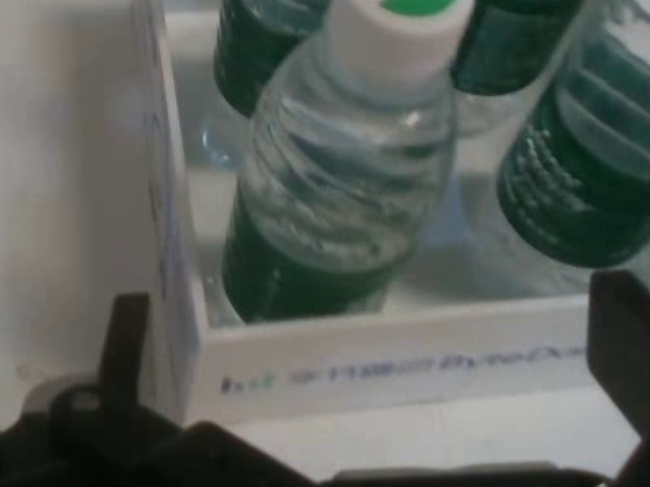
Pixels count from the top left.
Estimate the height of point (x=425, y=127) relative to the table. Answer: 148 millimetres
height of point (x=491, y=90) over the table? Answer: 40 millimetres
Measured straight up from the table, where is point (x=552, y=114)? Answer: 90 millimetres
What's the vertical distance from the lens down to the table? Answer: 344 millimetres
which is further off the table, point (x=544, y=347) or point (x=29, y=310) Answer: Point (x=544, y=347)
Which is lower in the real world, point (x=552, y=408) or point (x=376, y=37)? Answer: Point (x=552, y=408)
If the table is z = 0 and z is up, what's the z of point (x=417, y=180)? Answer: 131 millimetres
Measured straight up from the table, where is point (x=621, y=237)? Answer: 59 millimetres
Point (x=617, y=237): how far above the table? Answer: 59 millimetres
